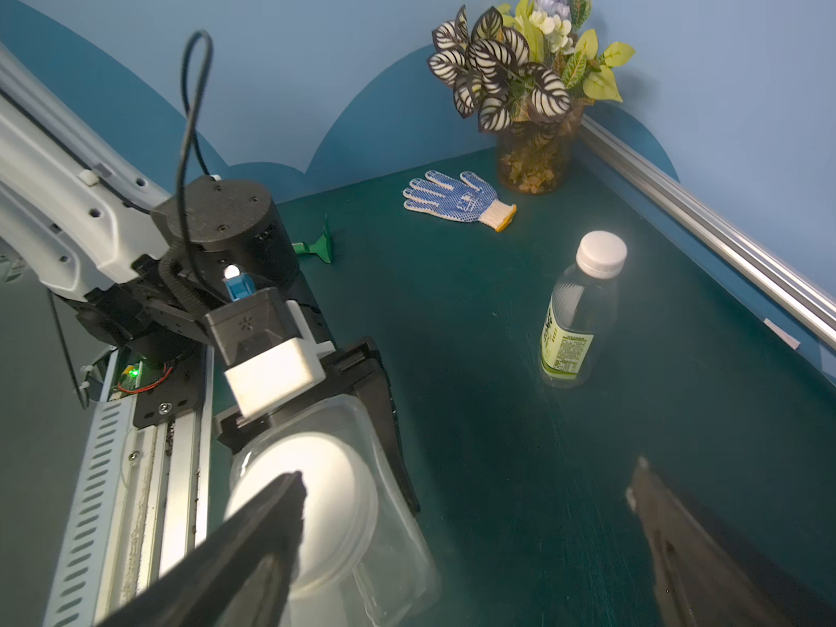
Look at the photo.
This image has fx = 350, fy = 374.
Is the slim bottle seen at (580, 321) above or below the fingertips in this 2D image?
above
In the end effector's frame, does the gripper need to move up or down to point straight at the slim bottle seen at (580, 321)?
down
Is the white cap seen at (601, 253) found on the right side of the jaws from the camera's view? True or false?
true
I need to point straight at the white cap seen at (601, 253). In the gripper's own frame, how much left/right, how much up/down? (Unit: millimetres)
right: 113, then down: 21
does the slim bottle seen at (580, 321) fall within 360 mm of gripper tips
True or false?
true
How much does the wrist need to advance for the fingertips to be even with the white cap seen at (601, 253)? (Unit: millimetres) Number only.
231
